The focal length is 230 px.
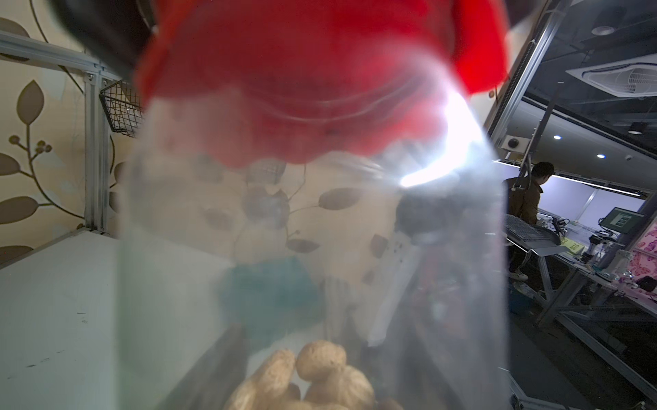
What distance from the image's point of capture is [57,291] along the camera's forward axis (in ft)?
1.53

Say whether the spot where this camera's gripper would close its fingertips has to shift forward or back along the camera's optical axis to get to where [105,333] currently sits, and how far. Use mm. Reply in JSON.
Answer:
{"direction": "forward", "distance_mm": 333}

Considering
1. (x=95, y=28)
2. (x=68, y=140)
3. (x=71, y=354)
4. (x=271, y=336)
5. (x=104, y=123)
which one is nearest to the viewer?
(x=95, y=28)

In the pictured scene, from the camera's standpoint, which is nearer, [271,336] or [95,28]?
[95,28]

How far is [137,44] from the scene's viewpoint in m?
0.07

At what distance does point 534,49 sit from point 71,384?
3.664 feet

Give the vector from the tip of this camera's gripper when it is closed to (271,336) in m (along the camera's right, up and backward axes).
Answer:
(-0.039, -0.034, -0.061)

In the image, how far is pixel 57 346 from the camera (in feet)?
1.27

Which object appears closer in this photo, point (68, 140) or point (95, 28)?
point (95, 28)

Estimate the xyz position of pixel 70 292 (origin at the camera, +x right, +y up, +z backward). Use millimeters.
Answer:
(-534, -171, -473)

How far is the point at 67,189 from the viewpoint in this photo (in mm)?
588

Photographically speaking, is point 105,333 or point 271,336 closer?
point 271,336

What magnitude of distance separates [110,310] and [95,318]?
24 millimetres

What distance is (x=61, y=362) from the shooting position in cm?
37.0

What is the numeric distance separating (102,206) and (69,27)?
870 millimetres

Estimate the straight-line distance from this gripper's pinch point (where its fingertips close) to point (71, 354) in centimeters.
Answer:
55.1

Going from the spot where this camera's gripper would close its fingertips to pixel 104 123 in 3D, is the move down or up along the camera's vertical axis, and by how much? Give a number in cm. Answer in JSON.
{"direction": "up", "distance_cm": 25.3}

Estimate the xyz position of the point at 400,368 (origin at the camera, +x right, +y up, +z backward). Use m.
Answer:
(0.054, -0.113, -0.169)

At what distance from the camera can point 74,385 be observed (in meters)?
0.35

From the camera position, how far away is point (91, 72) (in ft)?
1.78

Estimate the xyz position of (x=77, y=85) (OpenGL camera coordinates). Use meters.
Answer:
(-0.594, 0.265, -0.543)

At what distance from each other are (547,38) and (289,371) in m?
0.85

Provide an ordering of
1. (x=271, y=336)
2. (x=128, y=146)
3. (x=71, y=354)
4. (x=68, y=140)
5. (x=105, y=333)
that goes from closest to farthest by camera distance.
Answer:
(x=271, y=336)
(x=71, y=354)
(x=105, y=333)
(x=68, y=140)
(x=128, y=146)

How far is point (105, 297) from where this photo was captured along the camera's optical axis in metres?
0.49

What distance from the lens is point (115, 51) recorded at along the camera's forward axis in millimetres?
62

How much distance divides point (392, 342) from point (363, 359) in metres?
0.03

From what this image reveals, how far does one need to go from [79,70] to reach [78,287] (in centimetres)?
46.7
